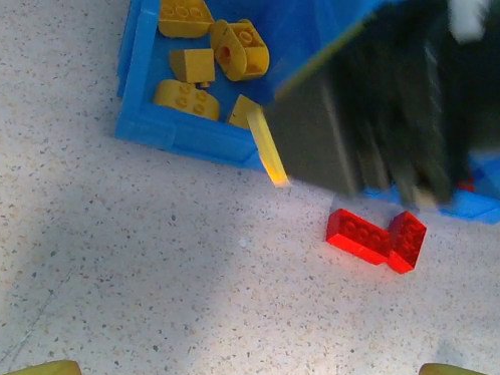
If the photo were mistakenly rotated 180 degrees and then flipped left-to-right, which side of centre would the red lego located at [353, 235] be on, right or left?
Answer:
Right
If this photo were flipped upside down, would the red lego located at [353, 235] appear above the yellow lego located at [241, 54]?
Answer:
Yes
